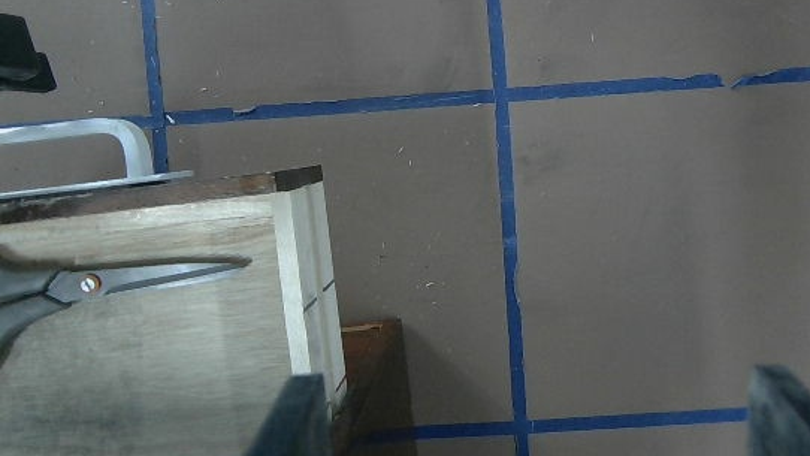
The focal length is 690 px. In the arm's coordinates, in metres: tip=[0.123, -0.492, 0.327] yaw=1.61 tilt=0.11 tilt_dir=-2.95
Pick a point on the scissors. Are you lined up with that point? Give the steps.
Scissors: pixel (35, 295)
Where the gripper would land: (512, 222)
Offset right in the image ≈ -0.250 m
Offset up in the image ≈ -0.016 m
Image right, in the arm's axes = (cos(yaw), sin(yaw)) = (cos(1.61), sin(1.61)) = (-0.039, 0.999)
Image up, in the arm's axes = (-sin(yaw), cos(yaw)) = (-0.999, -0.039)
Move = offset right · image right + offset up · image up = -0.250 · (-0.039, 0.999) + (-0.016) · (-0.999, -0.039) = (0.026, -0.249) m
New position = tip + move = (0.123, -0.492) + (0.026, -0.249) = (0.149, -0.741) m
Distance to move = √(0.026² + (-0.249)²) = 0.250 m
Lined up (within 0.02 m)? 0.250 ≥ 0.02, so no
